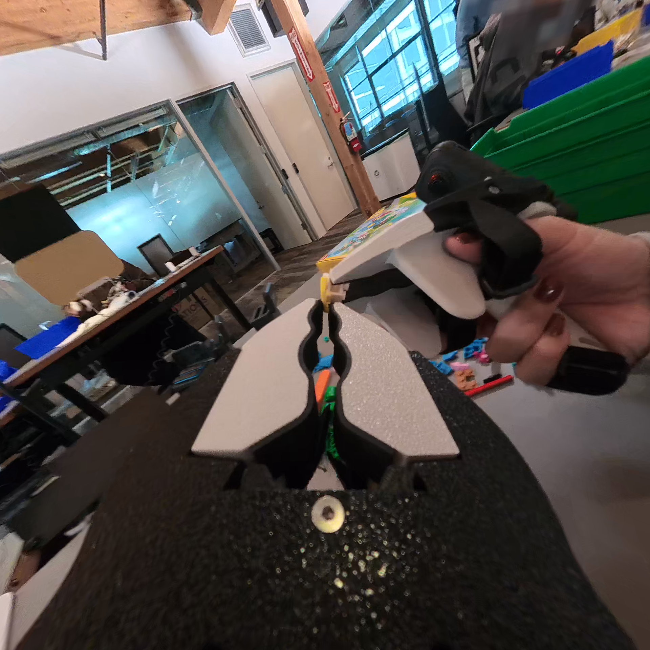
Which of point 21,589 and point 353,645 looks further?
point 21,589

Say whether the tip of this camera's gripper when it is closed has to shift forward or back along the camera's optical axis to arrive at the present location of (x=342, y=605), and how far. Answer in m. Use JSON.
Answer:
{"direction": "back", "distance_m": 0.104}

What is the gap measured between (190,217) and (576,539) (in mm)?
4249

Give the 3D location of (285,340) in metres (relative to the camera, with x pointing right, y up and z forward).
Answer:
(-0.014, -0.005, 0.099)

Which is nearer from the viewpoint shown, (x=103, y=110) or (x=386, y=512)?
(x=386, y=512)

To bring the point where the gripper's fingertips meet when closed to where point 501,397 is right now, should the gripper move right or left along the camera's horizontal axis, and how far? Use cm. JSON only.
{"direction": "right", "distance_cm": 14.8}

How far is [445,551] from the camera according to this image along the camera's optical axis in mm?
45

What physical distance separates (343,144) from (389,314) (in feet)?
12.385

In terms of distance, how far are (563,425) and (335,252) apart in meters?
0.499

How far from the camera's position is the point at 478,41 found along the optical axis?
1842 millimetres

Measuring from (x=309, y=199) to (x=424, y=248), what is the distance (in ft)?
16.118

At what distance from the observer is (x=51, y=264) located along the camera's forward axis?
3.932 ft

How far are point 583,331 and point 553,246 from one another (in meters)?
0.053

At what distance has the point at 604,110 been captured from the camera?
0.278 meters

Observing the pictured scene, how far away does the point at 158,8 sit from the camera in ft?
10.033

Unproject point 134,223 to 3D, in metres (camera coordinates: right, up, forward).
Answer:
(-2.279, 1.218, 3.264)

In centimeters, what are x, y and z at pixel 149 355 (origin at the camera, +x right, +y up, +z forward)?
(-106.6, -18.4, 165.3)

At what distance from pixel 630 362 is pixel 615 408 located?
0.075 m

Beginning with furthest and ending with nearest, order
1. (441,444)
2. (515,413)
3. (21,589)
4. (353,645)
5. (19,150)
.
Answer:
(19,150) → (21,589) → (515,413) → (441,444) → (353,645)

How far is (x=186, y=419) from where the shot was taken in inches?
2.78

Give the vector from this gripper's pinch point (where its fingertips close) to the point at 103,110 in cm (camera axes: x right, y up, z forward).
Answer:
(-235.4, 226.2, 274.9)

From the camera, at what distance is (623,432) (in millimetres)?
174

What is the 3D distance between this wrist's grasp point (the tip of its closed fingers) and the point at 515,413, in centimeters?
18.4

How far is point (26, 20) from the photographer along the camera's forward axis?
2.455 m

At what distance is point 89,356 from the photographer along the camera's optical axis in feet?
4.390

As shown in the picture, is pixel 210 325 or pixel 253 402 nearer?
pixel 253 402

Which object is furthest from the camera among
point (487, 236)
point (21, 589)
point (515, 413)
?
point (21, 589)
